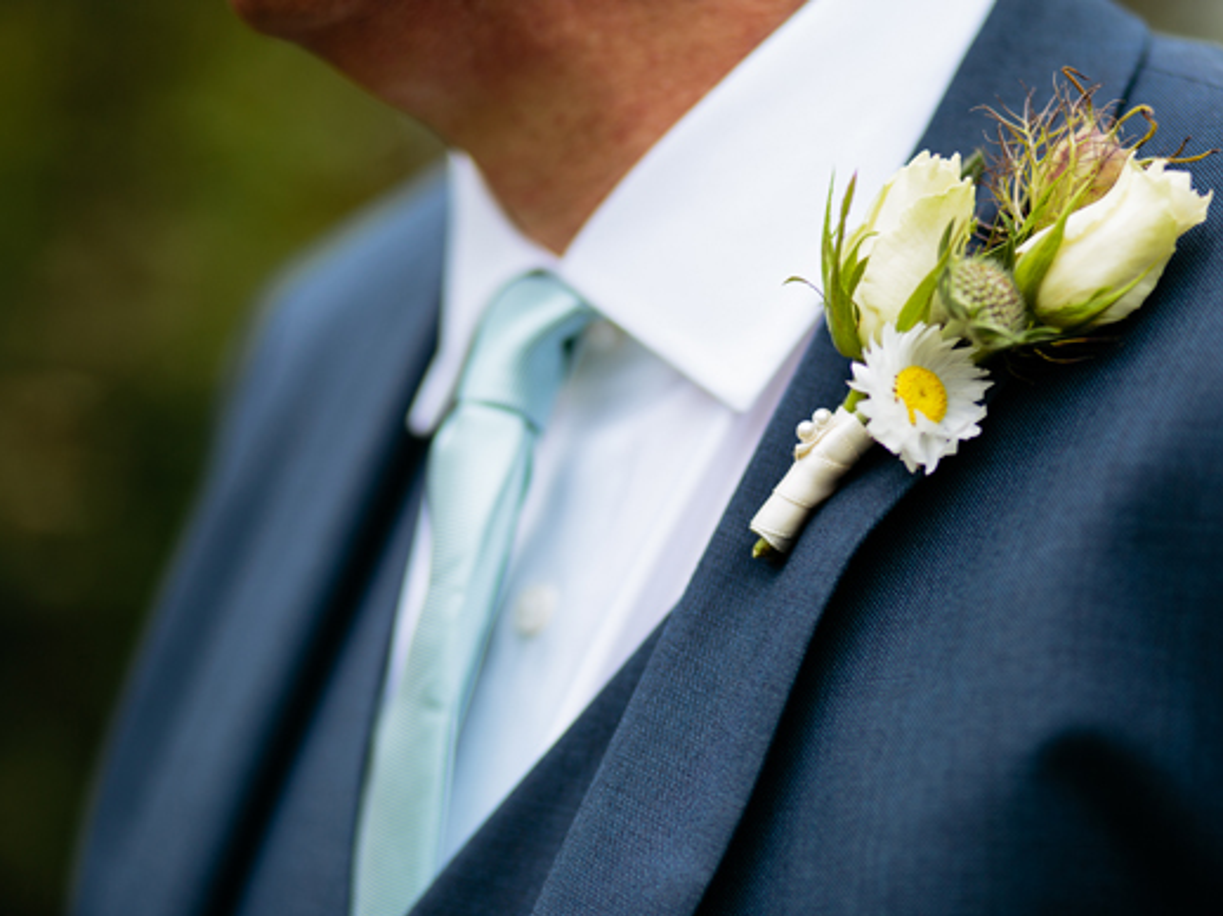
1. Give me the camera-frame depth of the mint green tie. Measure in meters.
0.423 m
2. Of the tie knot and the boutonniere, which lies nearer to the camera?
the boutonniere
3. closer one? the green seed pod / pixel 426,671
the green seed pod
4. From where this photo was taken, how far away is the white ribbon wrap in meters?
0.343 m
